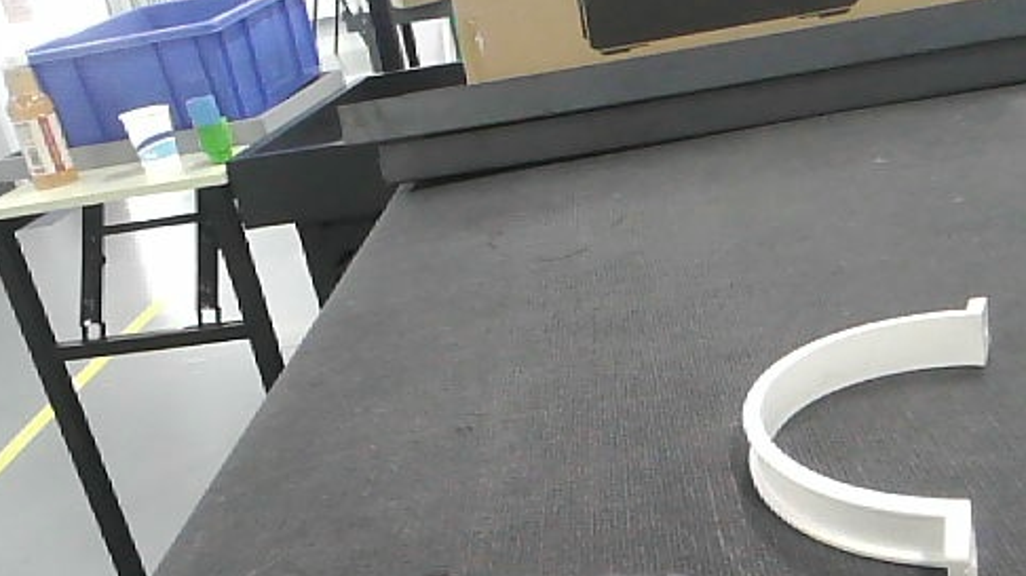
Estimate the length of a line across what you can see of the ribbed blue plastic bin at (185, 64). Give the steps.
Actual size ≈ 49.1 cm
Endpoints: (48, 92), (315, 39)
Size in pixels = sqrt((315 - 48)^2 + (92 - 39)^2) = 272 px
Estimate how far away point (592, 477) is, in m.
0.444
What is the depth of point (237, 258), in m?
1.570
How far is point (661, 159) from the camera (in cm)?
92.7
